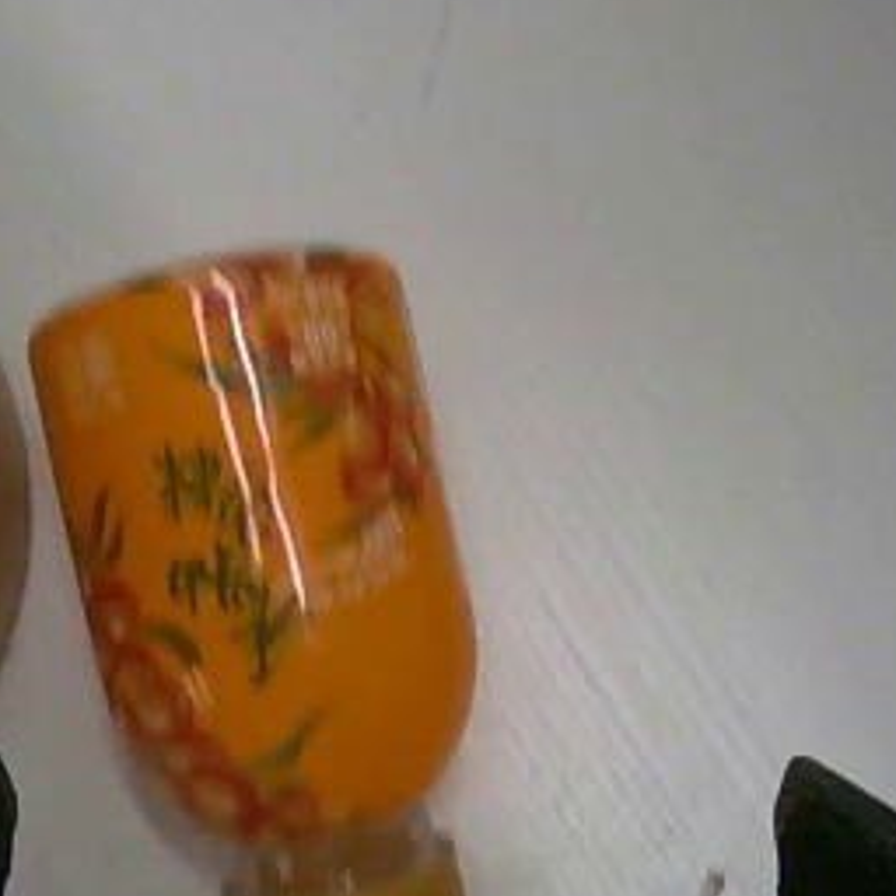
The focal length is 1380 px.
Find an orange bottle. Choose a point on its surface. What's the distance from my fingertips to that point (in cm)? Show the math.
Where the fingertips would meet: pixel (387, 789), depth ≈ 14.9 cm
Orange bottle: pixel (229, 404), depth ≈ 19.6 cm
Ahead = object depth − fingertip depth = 19.6 − 14.9 = 4.7 cm
Right of the fingertips ≈ -2.5 cm
Down from the fingertips ≈ -5.0 cm
Total distance = √(ahead² + right² + down²) = √(4.7² + (-2.5)² + (-5.0)²) = 7.3 cm
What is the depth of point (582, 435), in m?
0.275
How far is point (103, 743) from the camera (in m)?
0.262
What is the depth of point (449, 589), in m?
0.217
